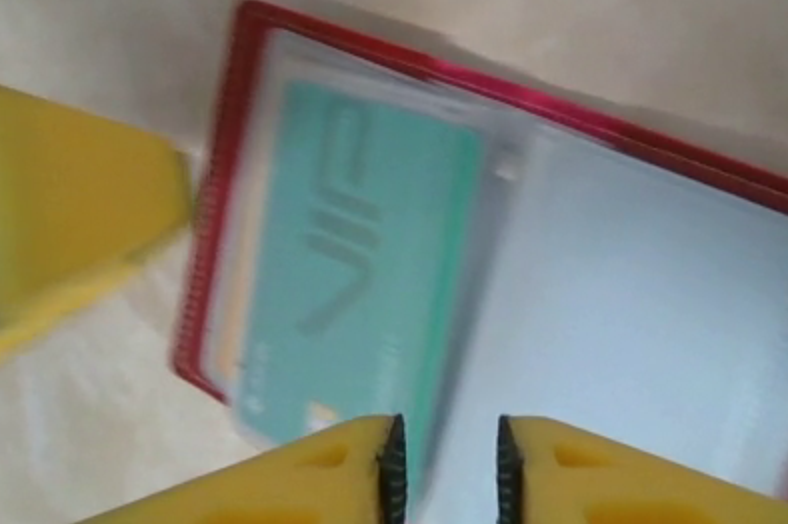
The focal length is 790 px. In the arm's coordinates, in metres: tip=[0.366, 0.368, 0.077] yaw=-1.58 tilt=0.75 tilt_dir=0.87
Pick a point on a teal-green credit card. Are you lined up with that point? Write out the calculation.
Teal-green credit card: pixel (375, 179)
Going straight down, the gripper lands at: (632, 357)
Error right in the picture ≈ -0.057 m
Error up in the picture ≈ 0.030 m
Picture right, in the arm's axes = (cos(yaw), sin(yaw)) = (cos(-1.58), sin(-1.58)) = (-0.009, -1.000)
Picture up, in the arm's axes = (-sin(yaw), cos(yaw)) = (1.000, -0.009)
Move = error right * picture right + error up * picture up = -0.057 * (-0.009, -1.000) + 0.030 * (1.000, -0.009) = (0.031, 0.057) m
New position = tip + move = (0.366, 0.368) + (0.031, 0.057) = (0.397, 0.425) m
Distance to move = sqrt(0.031^2 + 0.057^2) = 0.065 m
Lined up (within 0.02 m)? 0.065 >= 0.02, so no
